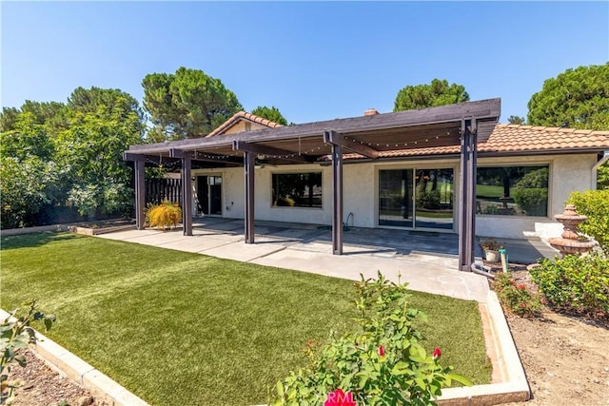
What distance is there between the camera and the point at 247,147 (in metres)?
9.07

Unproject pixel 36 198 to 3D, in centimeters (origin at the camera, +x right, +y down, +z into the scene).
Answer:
(-1114, -20, 1167)

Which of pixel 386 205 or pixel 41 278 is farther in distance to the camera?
pixel 386 205

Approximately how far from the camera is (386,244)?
9047 mm

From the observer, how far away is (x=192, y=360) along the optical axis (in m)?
3.08

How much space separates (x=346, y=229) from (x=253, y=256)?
17.5 feet

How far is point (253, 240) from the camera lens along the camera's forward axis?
9.38 m

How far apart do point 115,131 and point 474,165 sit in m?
14.9

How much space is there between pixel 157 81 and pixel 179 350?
23.9m

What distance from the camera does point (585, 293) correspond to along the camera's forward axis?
3.89 metres

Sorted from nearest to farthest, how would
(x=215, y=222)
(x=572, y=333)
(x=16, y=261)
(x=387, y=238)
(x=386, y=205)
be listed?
(x=572, y=333) → (x=16, y=261) → (x=387, y=238) → (x=386, y=205) → (x=215, y=222)

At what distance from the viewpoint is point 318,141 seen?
892cm

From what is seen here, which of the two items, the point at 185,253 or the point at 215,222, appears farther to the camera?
the point at 215,222

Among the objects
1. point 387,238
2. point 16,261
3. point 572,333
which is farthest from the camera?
point 387,238

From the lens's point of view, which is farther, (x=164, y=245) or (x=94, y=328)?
(x=164, y=245)

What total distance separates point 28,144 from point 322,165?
13641mm

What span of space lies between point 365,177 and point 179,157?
25.3ft

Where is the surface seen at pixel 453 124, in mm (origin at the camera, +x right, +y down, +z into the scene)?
(3330, -1766, 6277)

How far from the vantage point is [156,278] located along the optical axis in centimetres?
594

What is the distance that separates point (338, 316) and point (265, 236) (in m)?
6.94

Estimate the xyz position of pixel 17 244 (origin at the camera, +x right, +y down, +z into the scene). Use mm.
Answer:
(-9525, 1390, 9320)

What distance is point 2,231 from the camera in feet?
36.0

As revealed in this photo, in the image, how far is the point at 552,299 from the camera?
13.6 ft
